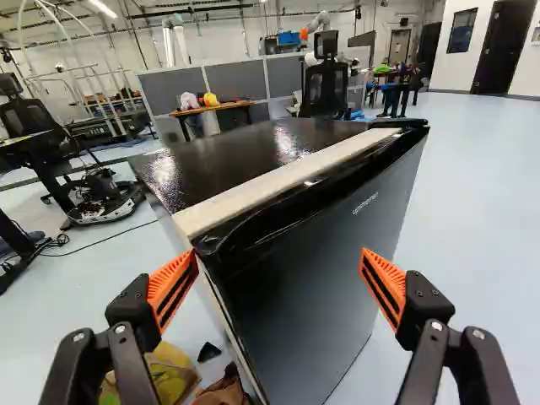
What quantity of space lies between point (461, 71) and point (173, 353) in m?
8.439

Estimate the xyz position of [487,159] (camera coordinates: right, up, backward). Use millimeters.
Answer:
(2140, 525, -2023)

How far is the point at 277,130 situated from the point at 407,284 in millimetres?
419

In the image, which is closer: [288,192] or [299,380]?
[288,192]

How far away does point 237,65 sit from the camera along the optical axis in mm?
2667

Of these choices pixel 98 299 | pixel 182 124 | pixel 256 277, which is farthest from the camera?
pixel 182 124

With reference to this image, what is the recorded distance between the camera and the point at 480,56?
16.180ft

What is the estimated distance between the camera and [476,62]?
5.053 m

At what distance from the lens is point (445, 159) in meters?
2.120

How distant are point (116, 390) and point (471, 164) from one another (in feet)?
9.601

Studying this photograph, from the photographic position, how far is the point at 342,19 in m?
6.586

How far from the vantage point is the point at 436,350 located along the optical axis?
93 mm

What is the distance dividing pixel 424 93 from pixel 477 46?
176.8cm

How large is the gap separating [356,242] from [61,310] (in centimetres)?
158.7

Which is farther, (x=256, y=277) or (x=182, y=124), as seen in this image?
(x=182, y=124)

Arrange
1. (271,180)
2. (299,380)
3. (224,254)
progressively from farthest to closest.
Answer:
(299,380), (271,180), (224,254)

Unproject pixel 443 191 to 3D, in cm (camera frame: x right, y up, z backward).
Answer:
(132.6, 14.7, -161.1)

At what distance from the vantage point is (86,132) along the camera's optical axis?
4.147 meters

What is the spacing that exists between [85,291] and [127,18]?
6799 millimetres

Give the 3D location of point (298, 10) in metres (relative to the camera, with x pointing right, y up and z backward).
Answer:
(0.637, 6.484, -6.436)

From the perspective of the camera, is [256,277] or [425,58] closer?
[256,277]

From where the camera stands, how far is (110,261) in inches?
53.38

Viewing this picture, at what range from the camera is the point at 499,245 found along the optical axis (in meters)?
1.106
